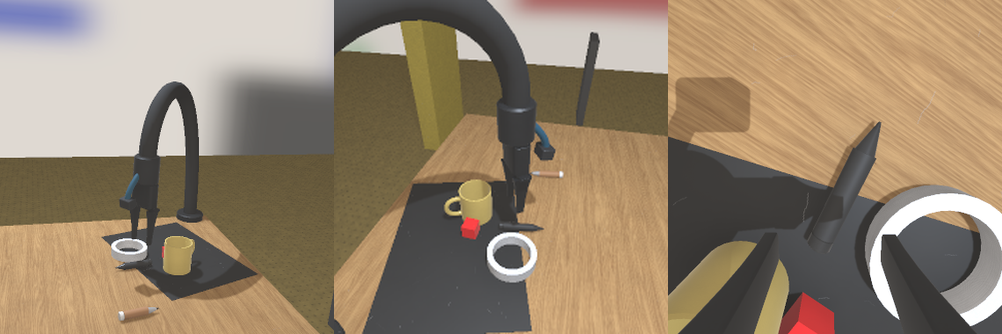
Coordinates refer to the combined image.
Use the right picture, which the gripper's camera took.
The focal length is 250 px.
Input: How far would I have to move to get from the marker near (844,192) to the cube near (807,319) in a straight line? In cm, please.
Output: ~9.3cm
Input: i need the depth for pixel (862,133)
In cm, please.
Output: ~18.0cm
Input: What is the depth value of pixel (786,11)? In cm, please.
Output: ~16.6cm
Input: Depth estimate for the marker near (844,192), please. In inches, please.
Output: ~6.6in
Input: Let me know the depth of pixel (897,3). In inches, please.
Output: ~6.6in
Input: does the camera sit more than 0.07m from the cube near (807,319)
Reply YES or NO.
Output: YES
